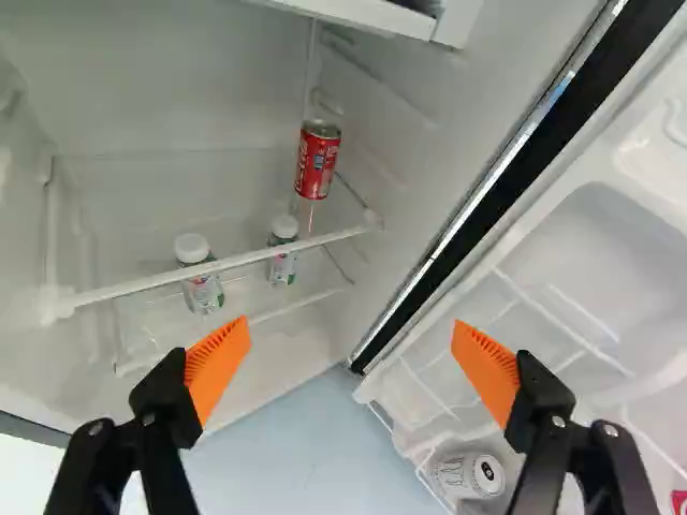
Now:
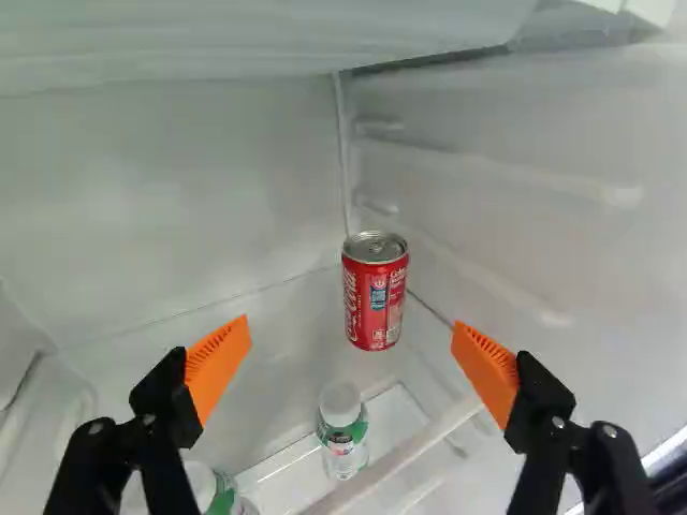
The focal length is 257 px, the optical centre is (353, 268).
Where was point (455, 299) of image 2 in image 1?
[364, 180]
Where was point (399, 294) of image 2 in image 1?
[331, 163]
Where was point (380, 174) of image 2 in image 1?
[334, 80]
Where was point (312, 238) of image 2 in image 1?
[274, 119]
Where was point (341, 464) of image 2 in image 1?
[279, 267]
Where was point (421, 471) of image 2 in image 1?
[326, 288]
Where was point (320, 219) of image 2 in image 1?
[283, 105]
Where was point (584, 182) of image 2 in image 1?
[424, 115]
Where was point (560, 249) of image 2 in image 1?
[411, 149]
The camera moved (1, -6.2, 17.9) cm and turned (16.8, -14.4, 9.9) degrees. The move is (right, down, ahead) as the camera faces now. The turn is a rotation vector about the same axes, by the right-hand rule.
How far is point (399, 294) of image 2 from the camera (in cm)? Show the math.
Same point in image 1: (331, 163)
Lens distortion: small
Without the rotation = (331, 163) rotated by (-16.8, 14.4, -9.9) degrees = (385, 243)
Shift in y = 243 - 294 = -51 px
Pixels from centre = 243 - 268 = -25 px
Depth = (focal length × move down - pixels from centre × move ahead) / shift = (257 × (-6.2) - (-25) × 17.9) / (-51) = (-1593.4 - (-447.5)) / (-51) = -1145.9 / (-51) = 22.5 cm
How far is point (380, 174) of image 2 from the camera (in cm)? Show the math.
Same point in image 1: (334, 80)
Lens distortion: small
Without the rotation = (334, 80) rotated by (-16.8, 14.4, -9.9) degrees = (376, 177)
Shift in x = 376 - 380 = -4 px, too small to triangulate
Estimated depth ≈ 29.9 cm
